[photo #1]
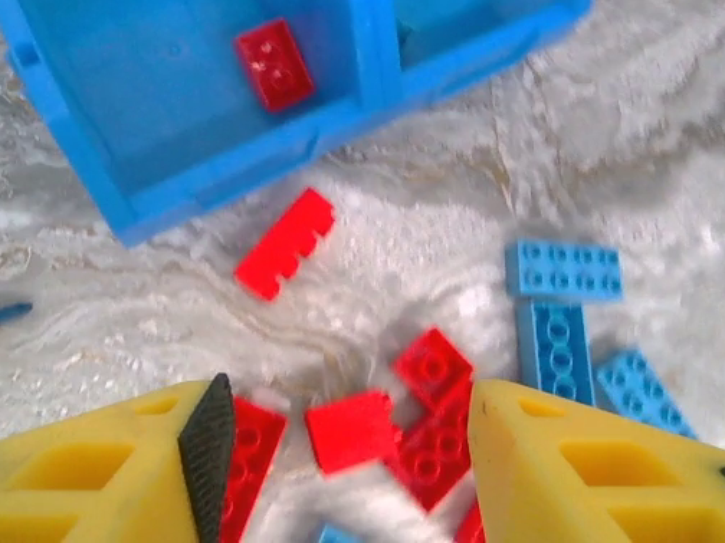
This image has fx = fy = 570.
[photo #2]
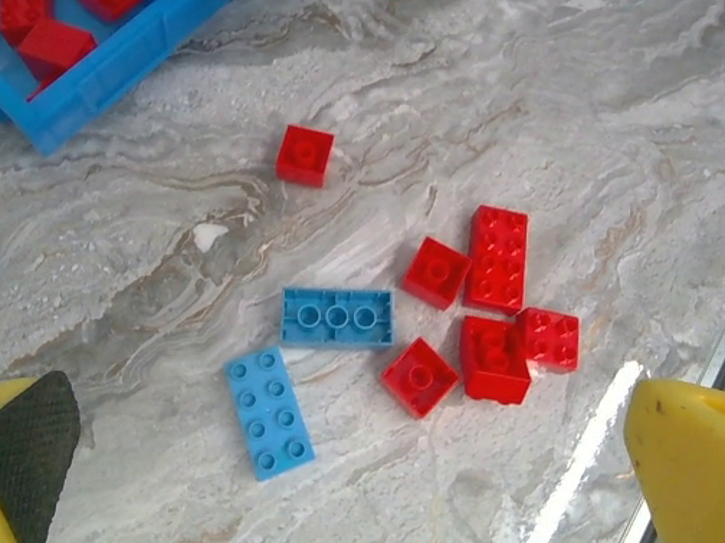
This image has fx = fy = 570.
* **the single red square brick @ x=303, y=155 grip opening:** 3.2 cm.
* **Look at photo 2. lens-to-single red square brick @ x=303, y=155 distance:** 36.8 cm.
